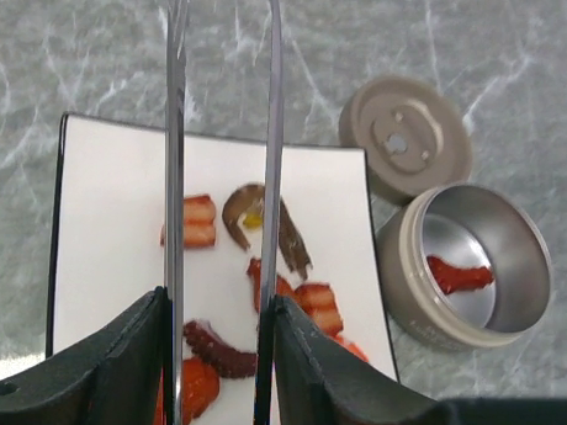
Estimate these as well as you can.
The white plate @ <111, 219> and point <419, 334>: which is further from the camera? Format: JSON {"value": "point <419, 334>"}
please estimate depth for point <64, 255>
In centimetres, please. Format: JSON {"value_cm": 26.3}
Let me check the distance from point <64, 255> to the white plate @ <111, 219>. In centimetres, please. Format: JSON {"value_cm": 3.5}
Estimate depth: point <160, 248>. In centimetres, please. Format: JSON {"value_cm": 29.2}
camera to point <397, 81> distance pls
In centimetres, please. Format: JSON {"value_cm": 43.1}
